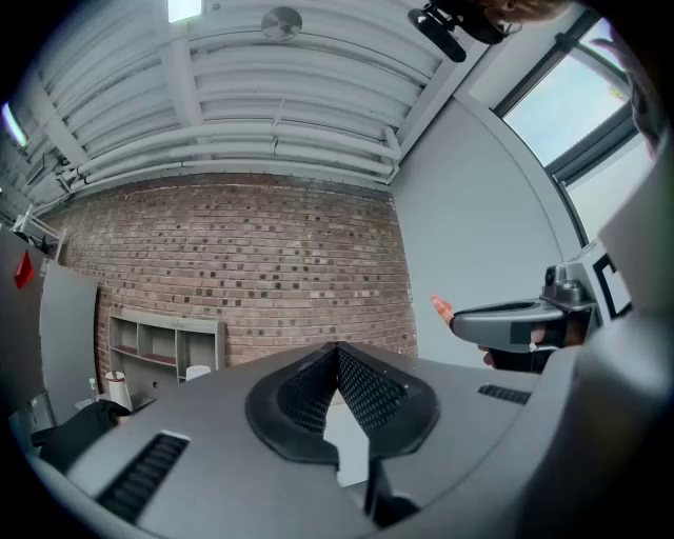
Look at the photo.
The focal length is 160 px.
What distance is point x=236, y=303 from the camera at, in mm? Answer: The camera sees point x=236, y=303 at a depth of 872 millimetres.
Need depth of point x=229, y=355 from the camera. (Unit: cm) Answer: Along the camera's viewing axis, point x=229, y=355 is 77.3 centimetres out.
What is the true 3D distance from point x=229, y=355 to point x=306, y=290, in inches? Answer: Between point x=229, y=355 and point x=306, y=290, the distance is 25.1 inches.
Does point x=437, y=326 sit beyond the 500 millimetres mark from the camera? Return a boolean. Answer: true
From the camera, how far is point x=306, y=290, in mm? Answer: Point x=306, y=290 has a depth from the camera of 1023 millimetres.
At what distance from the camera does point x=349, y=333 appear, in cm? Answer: The range from the camera to point x=349, y=333 is 102.0 centimetres.
